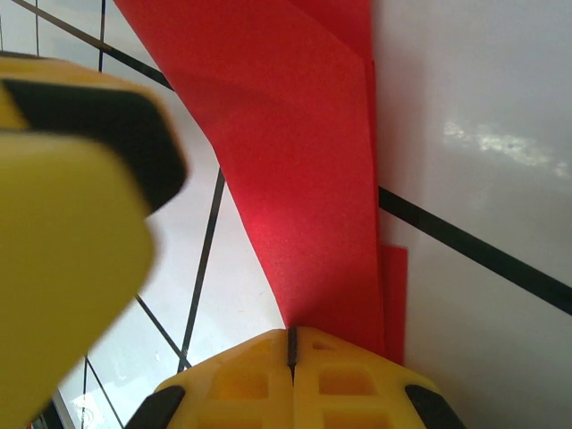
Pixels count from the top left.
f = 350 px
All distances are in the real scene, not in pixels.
**Point x=466, y=298 to point x=86, y=391, how far? Round it. Use a full sentence.**
Measured point to point, point x=466, y=298 and point x=86, y=391 are 11 inches apart.

**If I'm looking through this camera, how far away is point x=276, y=349? Round it. Use a full sentence.**
The estimated depth of point x=276, y=349 from the camera is 3 inches.

**How far off is point x=357, y=189 from whoever took this picture? Round it. Use a full sentence.**
From where the picture was taken, point x=357, y=189 is about 3 inches away.

**In this image, which is closer: point x=214, y=52 or point x=402, y=122? Use a full sentence.**
Between point x=214, y=52 and point x=402, y=122, the lens is nearest to point x=402, y=122.

**How do point x=261, y=40 and point x=86, y=391 compare, which is closer to the camera? Use a full sentence.**
Of point x=261, y=40 and point x=86, y=391, the shallower in depth is point x=261, y=40.

